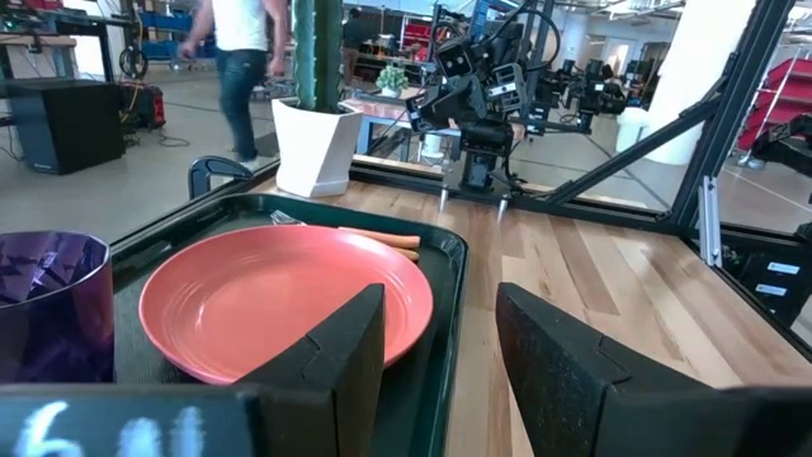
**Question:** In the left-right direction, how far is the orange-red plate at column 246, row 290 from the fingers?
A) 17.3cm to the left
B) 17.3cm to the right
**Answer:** A) 17.3cm to the left

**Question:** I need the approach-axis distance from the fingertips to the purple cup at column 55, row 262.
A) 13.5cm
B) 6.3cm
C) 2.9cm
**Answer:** A) 13.5cm

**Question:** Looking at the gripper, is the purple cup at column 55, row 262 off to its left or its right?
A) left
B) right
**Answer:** A) left

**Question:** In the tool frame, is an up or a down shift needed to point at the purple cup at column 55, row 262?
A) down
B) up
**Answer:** A) down

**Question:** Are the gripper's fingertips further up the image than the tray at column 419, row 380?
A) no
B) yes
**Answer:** B) yes

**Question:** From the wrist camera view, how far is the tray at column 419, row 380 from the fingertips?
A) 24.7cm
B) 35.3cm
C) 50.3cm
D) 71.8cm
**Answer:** A) 24.7cm

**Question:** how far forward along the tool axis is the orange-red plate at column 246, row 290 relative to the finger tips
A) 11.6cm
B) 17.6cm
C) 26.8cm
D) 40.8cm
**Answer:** C) 26.8cm

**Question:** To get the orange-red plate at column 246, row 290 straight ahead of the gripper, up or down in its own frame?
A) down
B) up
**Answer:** A) down

